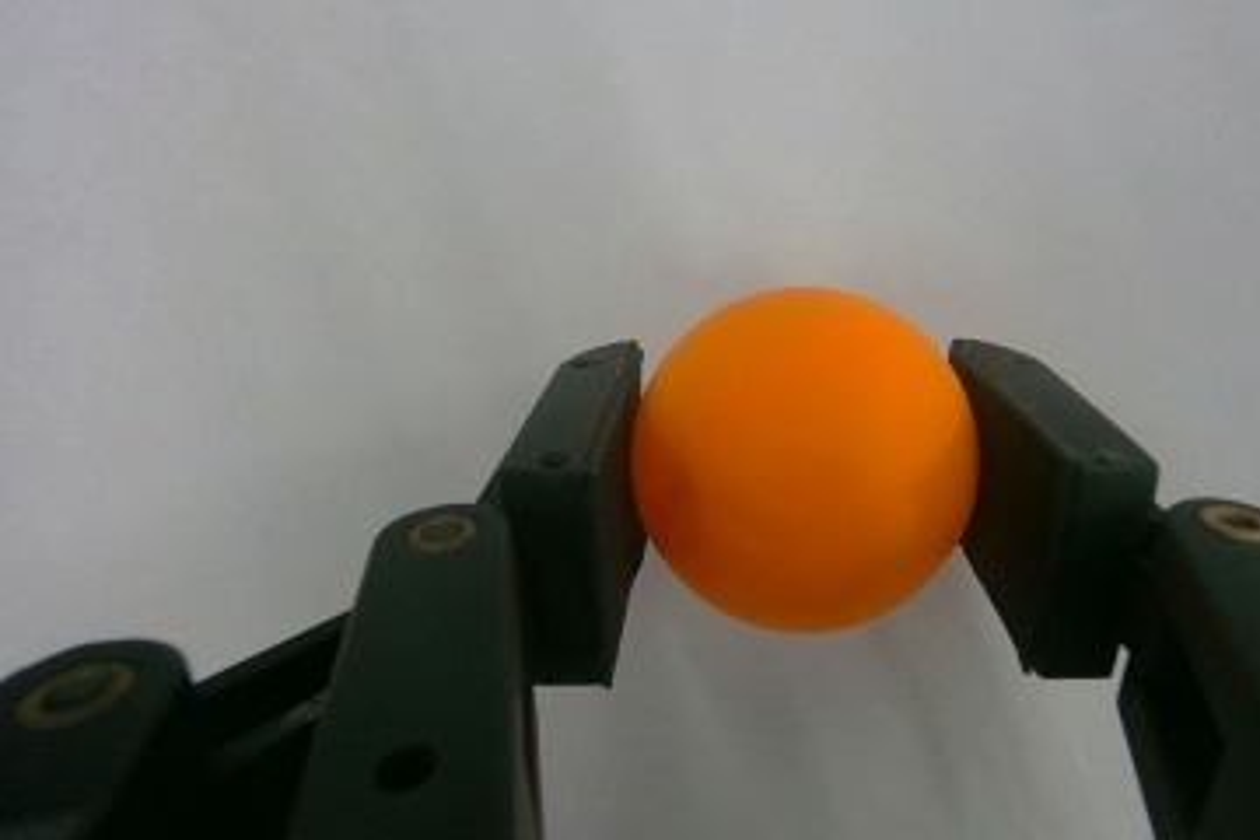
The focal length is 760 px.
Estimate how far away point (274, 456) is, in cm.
13.3
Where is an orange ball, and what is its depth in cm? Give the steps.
Position in the image: (806, 446)
Edges: (803, 288), (803, 628)
Size in the image = 628 − 288 = 340 px
Actual size ≈ 4.1 cm
Distance = focal length × actual size ÷ size in the image = 760 × 4.1 ÷ 340 = 9.2 cm
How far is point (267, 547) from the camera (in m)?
0.13
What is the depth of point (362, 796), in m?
0.05
